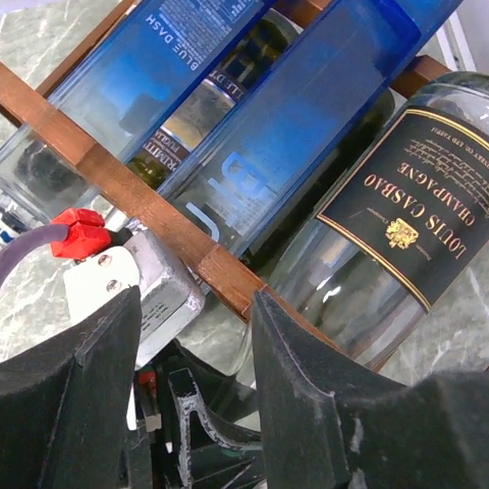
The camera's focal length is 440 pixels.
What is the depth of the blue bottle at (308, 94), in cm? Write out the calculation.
Actual size ≈ 5.7 cm
Edge pixels: (275, 65), (348, 130)
Size in pixels = √((348 - 275)² + (130 - 65)²) = 98 px
Depth = focal length · actual size / size in pixels = 440 · 5.7 / 98 = 25.6 cm
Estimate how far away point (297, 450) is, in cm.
6.3
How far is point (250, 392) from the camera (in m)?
0.273
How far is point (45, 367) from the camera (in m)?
0.082
